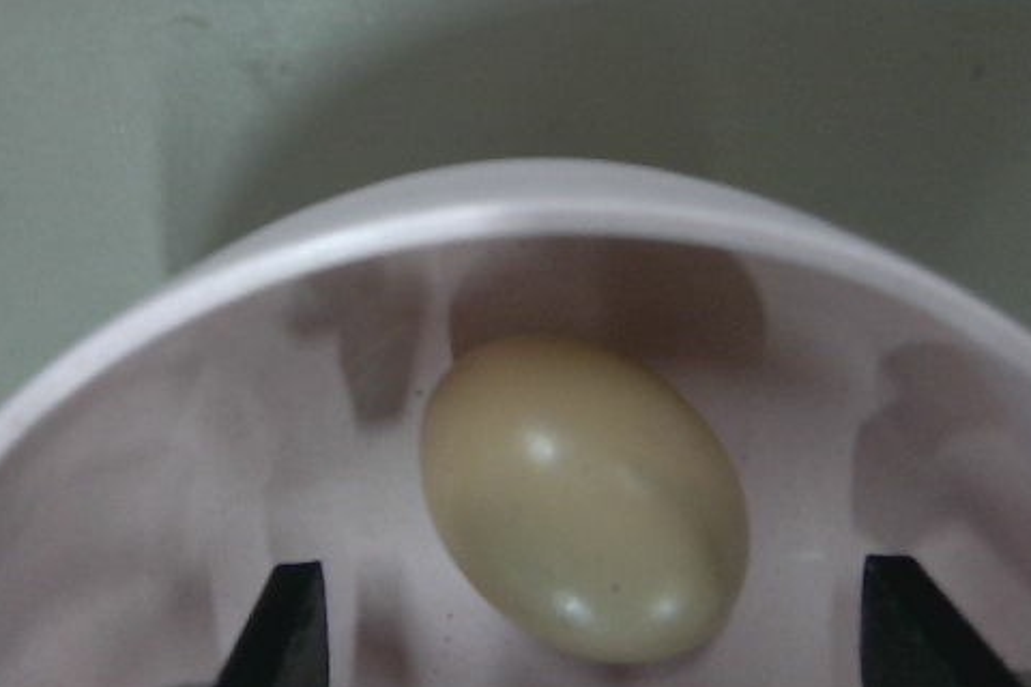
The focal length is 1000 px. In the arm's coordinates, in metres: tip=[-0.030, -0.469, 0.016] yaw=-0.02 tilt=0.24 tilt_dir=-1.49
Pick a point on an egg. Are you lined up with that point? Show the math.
Egg: at (585, 499)
Where the gripper would land: (587, 596)
Error right in the picture ≈ -0.002 m
Error up in the picture ≈ 0.028 m
Picture right, in the arm's axes = (cos(yaw), sin(yaw)) = (cos(-0.02), sin(-0.02)) = (1.000, -0.020)
Picture up, in the arm's axes = (-sin(yaw), cos(yaw)) = (0.020, 1.000)
Move = error right × picture right + error up × picture up = -0.002 × (1.000, -0.020) + 0.028 × (0.020, 1.000) = (-0.001, 0.028) m
Goal = tip + move = (-0.030, -0.469) + (-0.001, 0.028) = (-0.031, -0.441) m
Length of the move = √((-0.001)² + 0.028²) = 0.028 m
Lined up (within 0.02 m)? 0.028 ≥ 0.02, so no
